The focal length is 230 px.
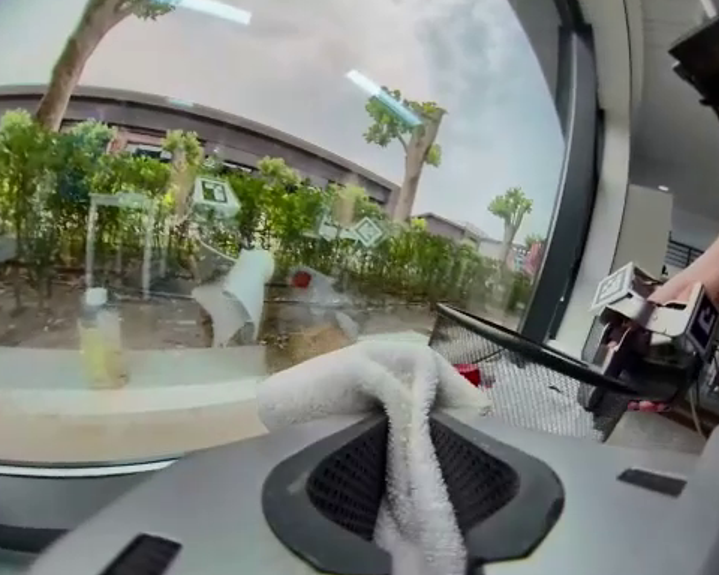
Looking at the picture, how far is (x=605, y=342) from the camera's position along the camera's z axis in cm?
15.0

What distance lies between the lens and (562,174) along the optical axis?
2.185 ft

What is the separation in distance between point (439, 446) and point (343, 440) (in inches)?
1.77

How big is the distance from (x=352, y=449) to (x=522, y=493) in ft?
0.199

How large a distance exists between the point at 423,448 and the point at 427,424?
0.011 meters

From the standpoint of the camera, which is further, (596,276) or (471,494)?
(596,276)

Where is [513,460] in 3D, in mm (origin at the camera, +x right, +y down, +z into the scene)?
(46, 55, 49)

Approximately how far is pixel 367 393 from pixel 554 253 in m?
1.001

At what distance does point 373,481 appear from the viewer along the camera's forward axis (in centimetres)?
8.4

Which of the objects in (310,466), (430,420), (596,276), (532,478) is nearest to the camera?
(532,478)

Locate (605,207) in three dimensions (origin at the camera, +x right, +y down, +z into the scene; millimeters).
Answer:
(1673, -614, 976)

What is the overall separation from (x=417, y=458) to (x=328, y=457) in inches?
1.82

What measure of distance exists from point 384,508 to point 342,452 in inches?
2.11

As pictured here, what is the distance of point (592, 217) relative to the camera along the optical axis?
106.0 centimetres

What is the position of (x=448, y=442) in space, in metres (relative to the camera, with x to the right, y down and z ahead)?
(0.036, 0.066, 0.078)

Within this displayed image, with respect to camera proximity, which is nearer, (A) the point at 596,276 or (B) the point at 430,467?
(B) the point at 430,467

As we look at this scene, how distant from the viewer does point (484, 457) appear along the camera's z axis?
5.8cm

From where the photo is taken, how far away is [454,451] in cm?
7.3

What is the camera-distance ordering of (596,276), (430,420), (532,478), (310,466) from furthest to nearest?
(596,276)
(430,420)
(310,466)
(532,478)

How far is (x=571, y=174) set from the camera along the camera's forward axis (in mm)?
632

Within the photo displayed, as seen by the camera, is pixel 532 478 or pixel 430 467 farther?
pixel 430 467

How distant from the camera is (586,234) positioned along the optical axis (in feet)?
3.583

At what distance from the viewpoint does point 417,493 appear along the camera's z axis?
3.04 inches
